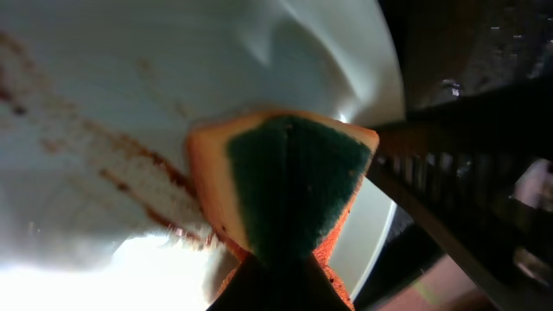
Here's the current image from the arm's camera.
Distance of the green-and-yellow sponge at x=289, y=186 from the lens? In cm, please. 7.9 cm
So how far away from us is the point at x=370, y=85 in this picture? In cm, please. 10.4 cm
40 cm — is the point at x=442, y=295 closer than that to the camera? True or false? true
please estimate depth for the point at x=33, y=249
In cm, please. 8.7 cm
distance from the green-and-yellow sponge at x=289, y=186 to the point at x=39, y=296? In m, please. 0.094 m
